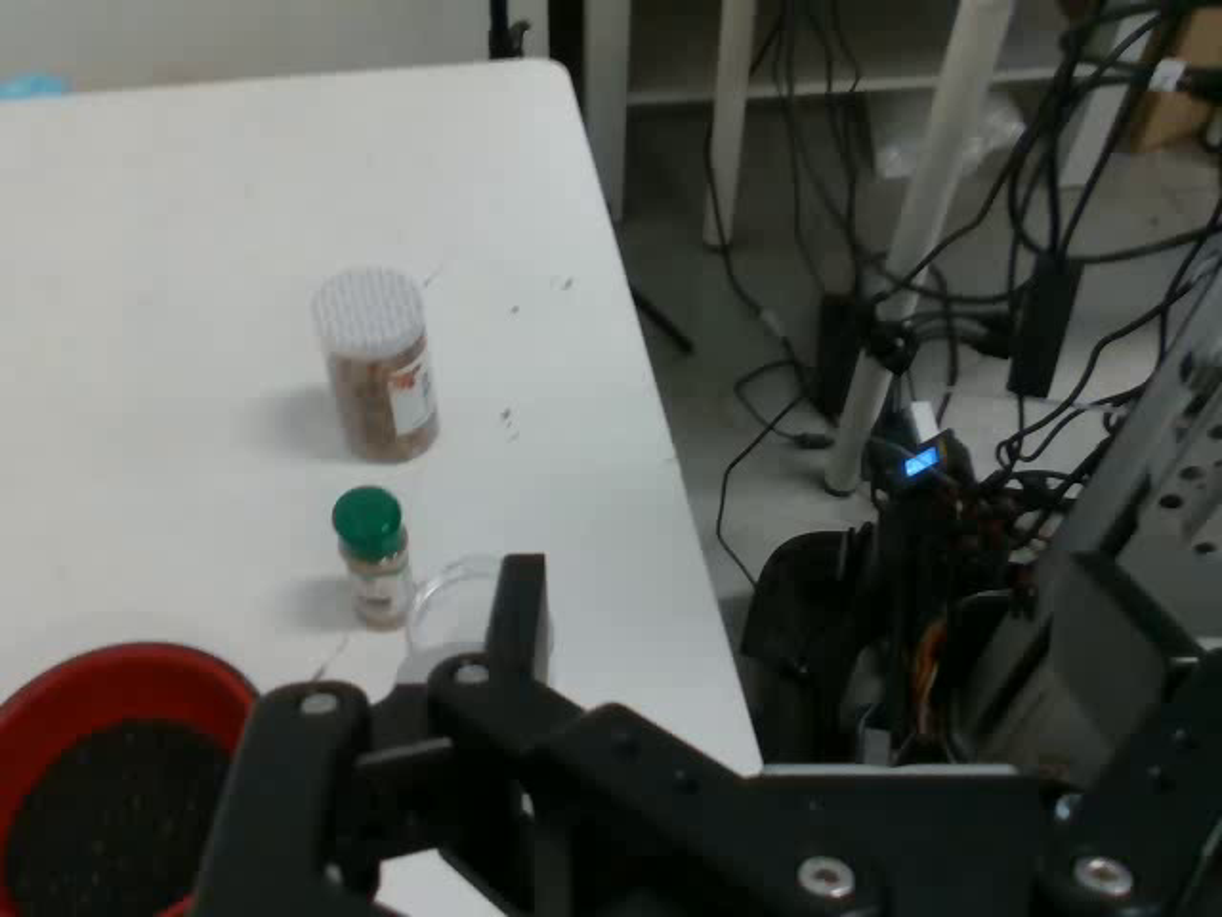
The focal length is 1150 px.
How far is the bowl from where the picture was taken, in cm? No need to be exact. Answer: 62 centimetres
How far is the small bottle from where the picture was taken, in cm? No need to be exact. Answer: 62 centimetres
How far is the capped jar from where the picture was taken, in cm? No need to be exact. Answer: 68 centimetres
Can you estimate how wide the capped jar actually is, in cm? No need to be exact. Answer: 6 centimetres
